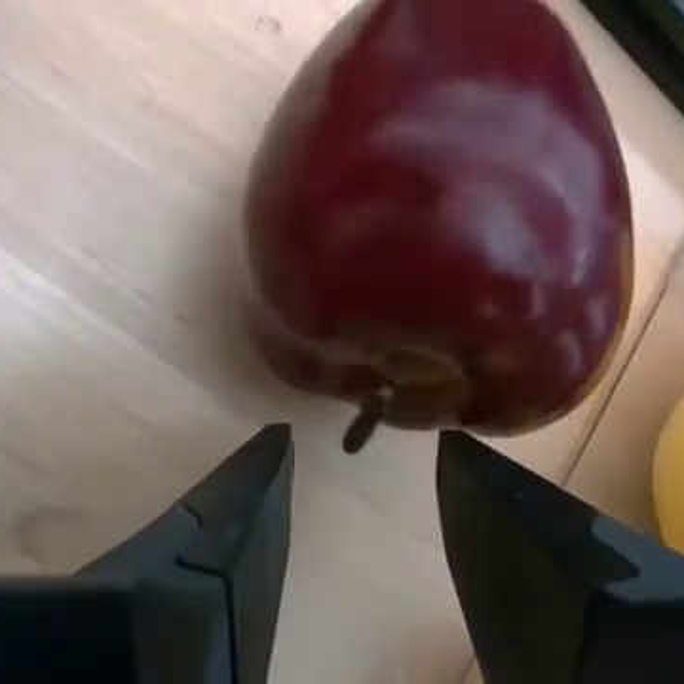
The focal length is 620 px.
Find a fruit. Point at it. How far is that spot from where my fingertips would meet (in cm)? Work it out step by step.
Where the fingertips would meet: pixel (376, 448), depth ≈ 10.9 cm
Fruit: pixel (437, 198), depth ≈ 8.5 cm
Forward = object depth - fingertip depth = 8.5 - 10.9 = -2.4 cm
Right of the fingertips ≈ 0.6 cm
Down from the fingertips ≈ -3.8 cm
Total distance = √(forward² + right² + down²) = √((-2.4)² + 0.6² + (-3.8)²) = 4.5 cm
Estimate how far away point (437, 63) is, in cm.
8.8
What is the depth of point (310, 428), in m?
0.143
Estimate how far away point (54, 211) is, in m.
0.127
